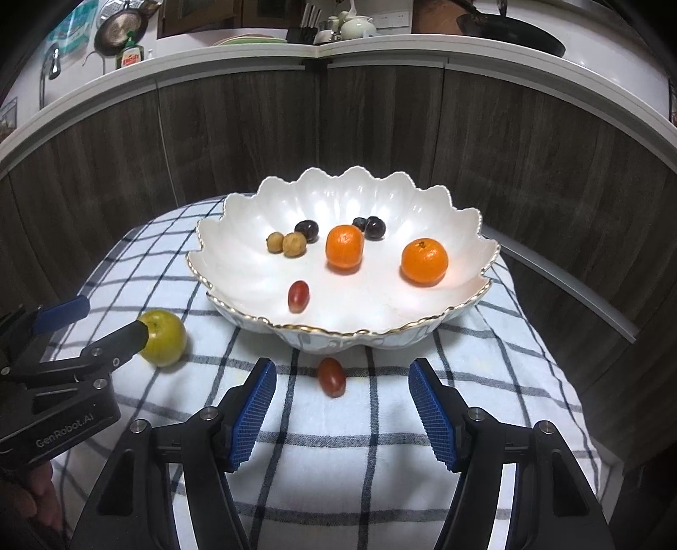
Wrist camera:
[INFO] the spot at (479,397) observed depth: 16.3 centimeters.
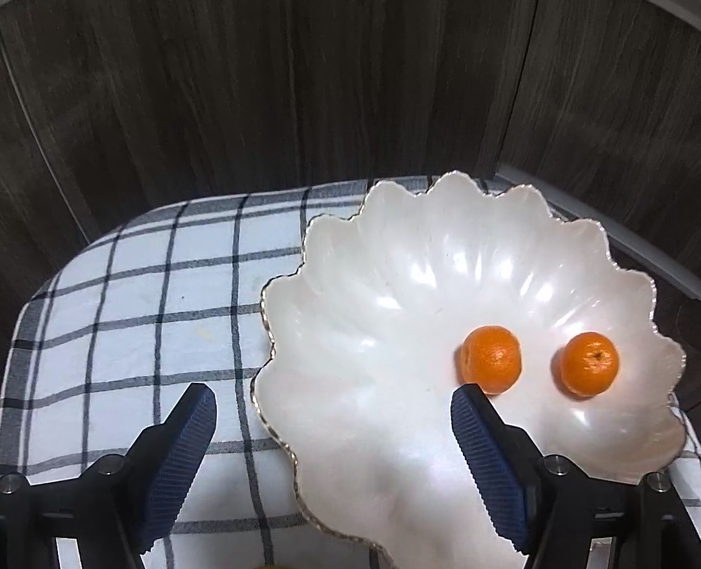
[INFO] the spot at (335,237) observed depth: 26.0 centimeters.
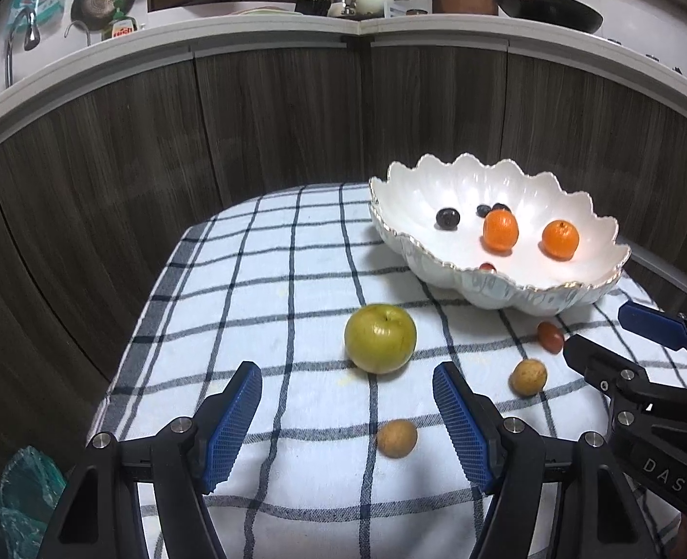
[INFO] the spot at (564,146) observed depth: 43.1 centimeters.
